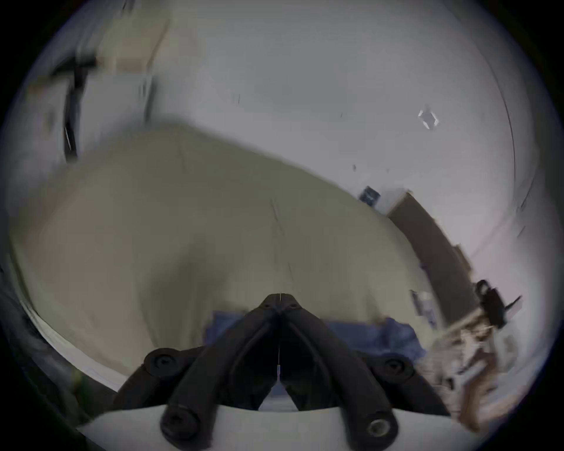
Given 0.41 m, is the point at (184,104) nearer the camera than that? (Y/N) N
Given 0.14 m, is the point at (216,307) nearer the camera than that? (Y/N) N
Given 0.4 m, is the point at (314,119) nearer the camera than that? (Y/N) N
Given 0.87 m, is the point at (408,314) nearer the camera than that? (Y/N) Y
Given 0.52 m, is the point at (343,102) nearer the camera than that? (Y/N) N
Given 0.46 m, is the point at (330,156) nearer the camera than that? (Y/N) N
